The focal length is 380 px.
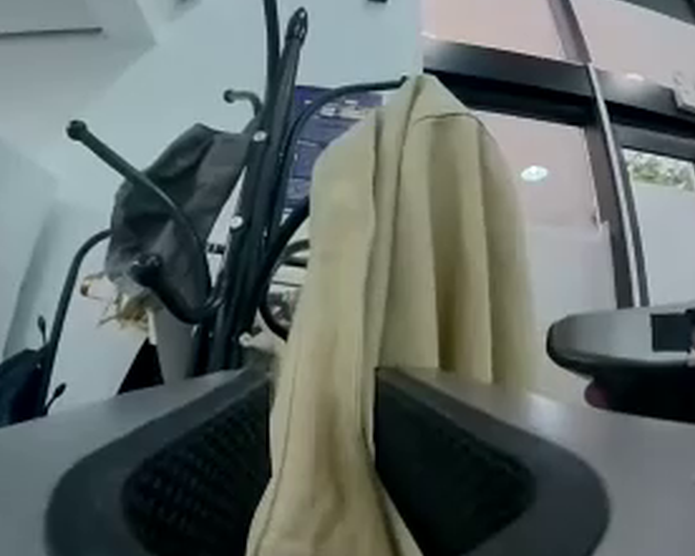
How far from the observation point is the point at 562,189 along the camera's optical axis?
154.0cm

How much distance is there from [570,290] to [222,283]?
1.483 meters

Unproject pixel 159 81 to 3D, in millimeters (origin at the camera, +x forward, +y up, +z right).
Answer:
(1137, 681, -677)

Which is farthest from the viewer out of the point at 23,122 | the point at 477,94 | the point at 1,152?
the point at 477,94

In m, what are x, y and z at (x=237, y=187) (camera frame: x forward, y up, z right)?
(0.358, 0.088, -0.109)

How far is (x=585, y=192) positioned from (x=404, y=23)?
108.7cm

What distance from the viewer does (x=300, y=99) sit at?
113.0cm

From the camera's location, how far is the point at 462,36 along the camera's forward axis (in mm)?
1667

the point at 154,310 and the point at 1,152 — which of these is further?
the point at 1,152

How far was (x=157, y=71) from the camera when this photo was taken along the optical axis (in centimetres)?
114.7

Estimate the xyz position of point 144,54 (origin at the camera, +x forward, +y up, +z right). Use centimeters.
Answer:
(116.3, 83.1, -78.3)

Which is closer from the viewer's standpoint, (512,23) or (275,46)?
(275,46)

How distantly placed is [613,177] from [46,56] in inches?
98.60

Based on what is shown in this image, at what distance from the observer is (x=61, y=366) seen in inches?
36.48

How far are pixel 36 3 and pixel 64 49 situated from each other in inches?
13.20

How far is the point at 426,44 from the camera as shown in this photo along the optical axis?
1.518 metres

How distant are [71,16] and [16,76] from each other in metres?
0.358

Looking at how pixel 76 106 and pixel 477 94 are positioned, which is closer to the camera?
pixel 76 106

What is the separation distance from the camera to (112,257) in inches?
13.90

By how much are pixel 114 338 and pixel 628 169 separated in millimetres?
2142

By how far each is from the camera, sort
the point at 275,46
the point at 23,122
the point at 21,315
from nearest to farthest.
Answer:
the point at 275,46 → the point at 21,315 → the point at 23,122

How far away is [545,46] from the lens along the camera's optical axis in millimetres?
1702

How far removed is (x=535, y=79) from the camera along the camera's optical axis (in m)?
1.532
